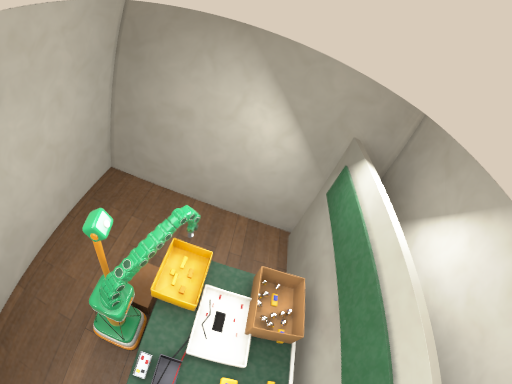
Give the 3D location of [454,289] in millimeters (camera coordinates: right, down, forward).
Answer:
(1581, 776, 1348)

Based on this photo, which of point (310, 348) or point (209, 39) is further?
point (209, 39)

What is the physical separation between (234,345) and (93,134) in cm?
302.0

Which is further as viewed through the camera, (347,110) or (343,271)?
(347,110)

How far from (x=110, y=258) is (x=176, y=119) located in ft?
6.317

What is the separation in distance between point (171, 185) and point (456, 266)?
372.6cm

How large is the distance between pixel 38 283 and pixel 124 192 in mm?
1849

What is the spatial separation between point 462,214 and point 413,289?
1040mm

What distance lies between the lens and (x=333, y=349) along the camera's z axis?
1.531 m

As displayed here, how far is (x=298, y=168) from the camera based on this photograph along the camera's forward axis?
311.7cm

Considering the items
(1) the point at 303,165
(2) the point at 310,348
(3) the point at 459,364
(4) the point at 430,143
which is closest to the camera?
(3) the point at 459,364

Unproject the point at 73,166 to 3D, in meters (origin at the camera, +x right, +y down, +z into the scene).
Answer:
(-2.328, -0.325, 2.452)

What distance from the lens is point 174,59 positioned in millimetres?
2399

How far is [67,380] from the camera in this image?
1.275m

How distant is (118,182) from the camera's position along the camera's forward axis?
334.2 cm

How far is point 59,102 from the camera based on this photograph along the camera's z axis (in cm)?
178.6

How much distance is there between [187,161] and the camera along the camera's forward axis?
3.273m

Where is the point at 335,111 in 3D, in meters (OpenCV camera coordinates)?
(0.916, -0.928, 2.571)

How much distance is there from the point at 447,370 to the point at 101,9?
14.847 feet

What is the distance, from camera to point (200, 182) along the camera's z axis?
347.6cm

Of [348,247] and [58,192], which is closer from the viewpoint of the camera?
[348,247]

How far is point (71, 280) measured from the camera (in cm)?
203.9

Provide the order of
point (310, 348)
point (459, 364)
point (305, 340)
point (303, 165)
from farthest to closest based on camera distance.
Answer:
point (303, 165), point (305, 340), point (310, 348), point (459, 364)
